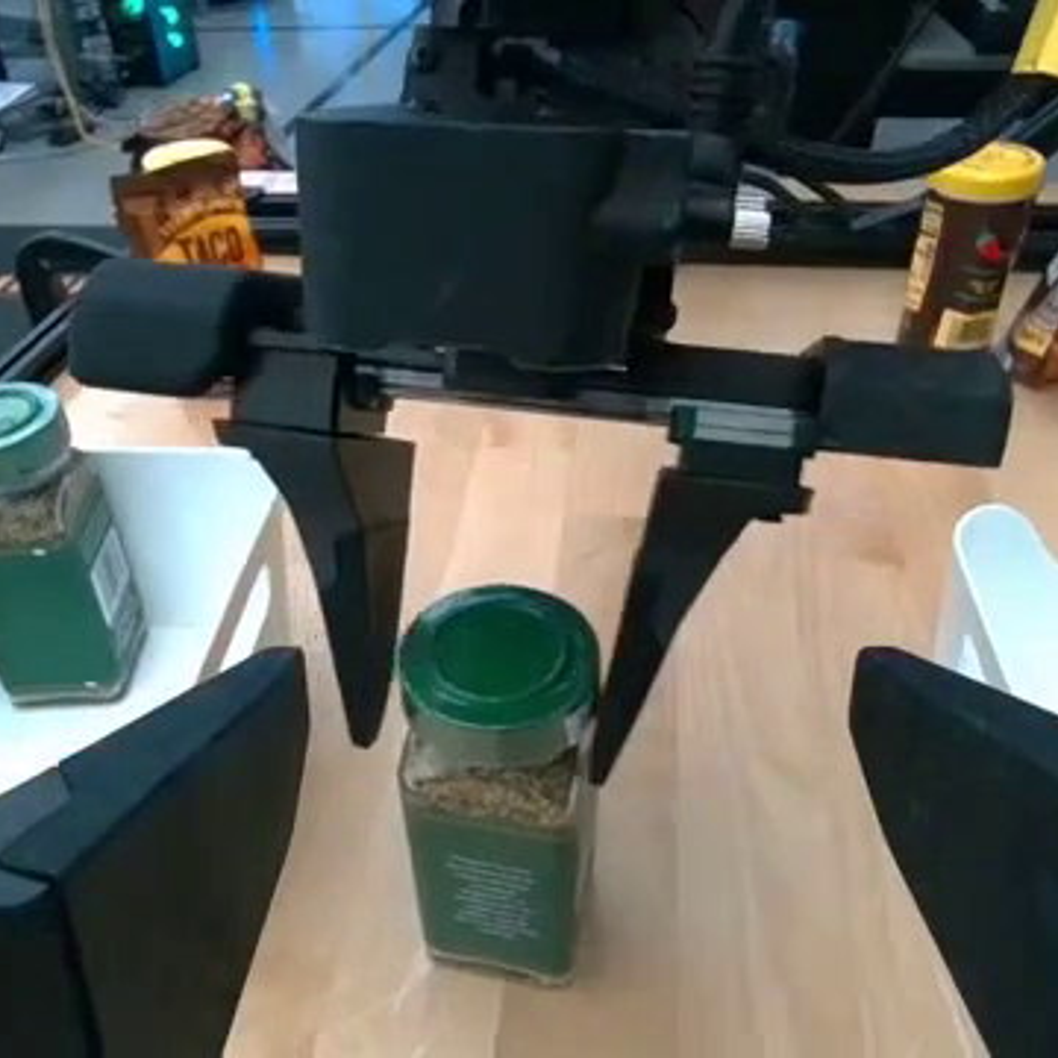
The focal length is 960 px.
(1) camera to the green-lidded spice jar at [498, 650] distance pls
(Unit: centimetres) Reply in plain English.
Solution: The green-lidded spice jar at [498, 650] is at a depth of 20.9 centimetres.
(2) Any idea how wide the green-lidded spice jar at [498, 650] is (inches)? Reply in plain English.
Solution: A gripper closing on the green-lidded spice jar at [498, 650] needs an opening of about 1.6 inches.
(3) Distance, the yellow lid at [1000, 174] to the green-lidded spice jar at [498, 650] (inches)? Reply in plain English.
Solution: The actual distance between the yellow lid at [1000, 174] and the green-lidded spice jar at [498, 650] is close to 15.1 inches.
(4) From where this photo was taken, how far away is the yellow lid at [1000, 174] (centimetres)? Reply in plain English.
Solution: Along the camera's viewing axis, the yellow lid at [1000, 174] is 43.9 centimetres out.
